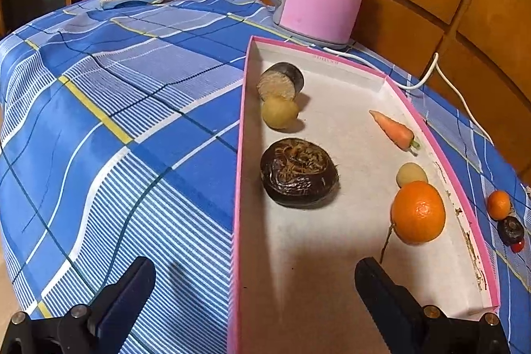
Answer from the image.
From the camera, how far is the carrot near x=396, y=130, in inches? 8.5in.
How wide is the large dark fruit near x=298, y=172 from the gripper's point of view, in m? 0.044m.
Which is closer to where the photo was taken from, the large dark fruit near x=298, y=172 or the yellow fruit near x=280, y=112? The large dark fruit.
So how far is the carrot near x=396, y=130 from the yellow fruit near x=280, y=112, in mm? 128mm.
